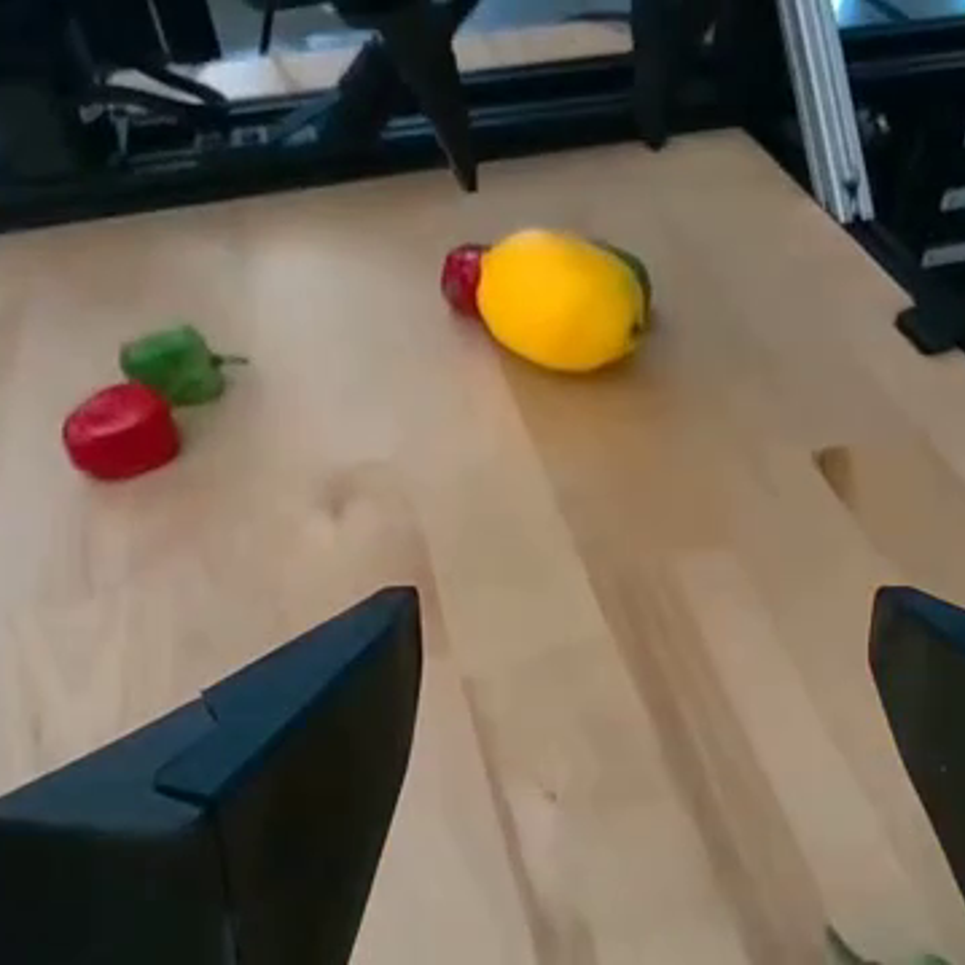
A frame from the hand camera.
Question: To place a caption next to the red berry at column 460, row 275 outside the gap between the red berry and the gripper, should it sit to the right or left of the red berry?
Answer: left

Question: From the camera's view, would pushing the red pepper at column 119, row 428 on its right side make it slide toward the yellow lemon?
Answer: no

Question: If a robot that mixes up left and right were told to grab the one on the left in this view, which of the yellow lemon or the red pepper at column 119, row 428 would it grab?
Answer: the yellow lemon

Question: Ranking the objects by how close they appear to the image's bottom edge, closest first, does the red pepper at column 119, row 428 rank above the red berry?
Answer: yes

